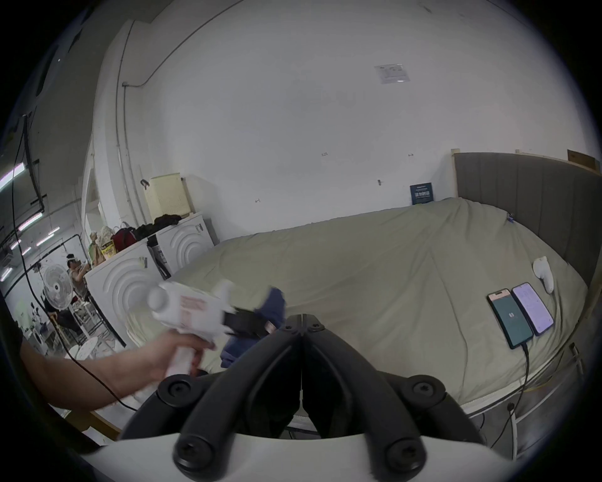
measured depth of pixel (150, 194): 126.4 cm.
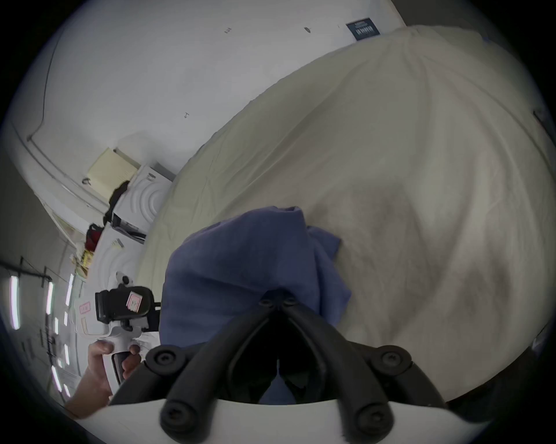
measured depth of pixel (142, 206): 101.4 cm.
